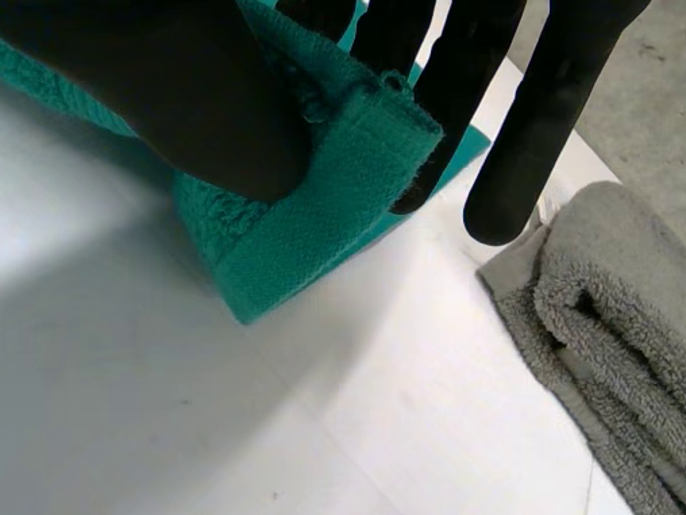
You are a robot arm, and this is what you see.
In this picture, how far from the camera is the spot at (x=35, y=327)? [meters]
0.149 m
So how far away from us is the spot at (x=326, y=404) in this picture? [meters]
0.196 m
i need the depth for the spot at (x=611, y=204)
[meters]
0.360 m
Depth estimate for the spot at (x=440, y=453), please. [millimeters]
217 mm
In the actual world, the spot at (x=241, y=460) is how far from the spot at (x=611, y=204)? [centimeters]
30.4 cm
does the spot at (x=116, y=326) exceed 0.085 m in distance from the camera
yes
